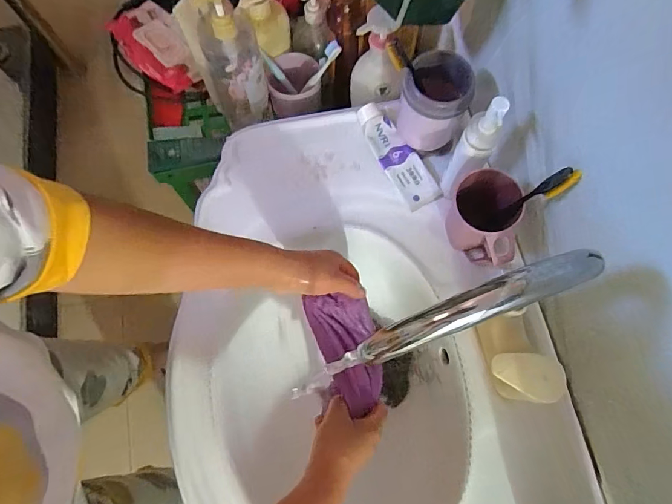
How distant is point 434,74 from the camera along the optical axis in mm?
549

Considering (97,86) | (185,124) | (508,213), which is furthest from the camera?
(97,86)

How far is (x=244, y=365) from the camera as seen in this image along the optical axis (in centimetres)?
57.6

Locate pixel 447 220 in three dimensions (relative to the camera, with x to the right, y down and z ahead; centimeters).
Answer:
(15.6, -4.4, 56.1)

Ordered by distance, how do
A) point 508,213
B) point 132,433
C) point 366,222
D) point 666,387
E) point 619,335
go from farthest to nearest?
point 132,433 > point 366,222 > point 508,213 > point 619,335 > point 666,387

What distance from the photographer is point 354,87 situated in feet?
2.082

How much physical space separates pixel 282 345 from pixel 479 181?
1.202ft

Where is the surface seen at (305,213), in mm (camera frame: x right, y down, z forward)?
(-43, -54, 575)

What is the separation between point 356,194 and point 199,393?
0.343m

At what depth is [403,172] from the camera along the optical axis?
0.579 m

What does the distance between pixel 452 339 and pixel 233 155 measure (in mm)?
398

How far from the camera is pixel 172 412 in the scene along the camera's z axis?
0.513m

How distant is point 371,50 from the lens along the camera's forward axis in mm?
582

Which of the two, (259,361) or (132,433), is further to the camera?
(132,433)

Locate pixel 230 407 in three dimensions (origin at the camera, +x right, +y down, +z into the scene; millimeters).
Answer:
(-145, 213, 549)

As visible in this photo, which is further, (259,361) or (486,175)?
(259,361)

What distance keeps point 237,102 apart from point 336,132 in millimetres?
160

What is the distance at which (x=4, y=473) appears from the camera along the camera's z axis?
247mm

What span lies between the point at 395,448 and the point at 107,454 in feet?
2.472

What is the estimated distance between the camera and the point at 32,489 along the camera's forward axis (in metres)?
0.268

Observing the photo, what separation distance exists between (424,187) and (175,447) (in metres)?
0.477

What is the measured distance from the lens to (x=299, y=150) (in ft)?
1.943
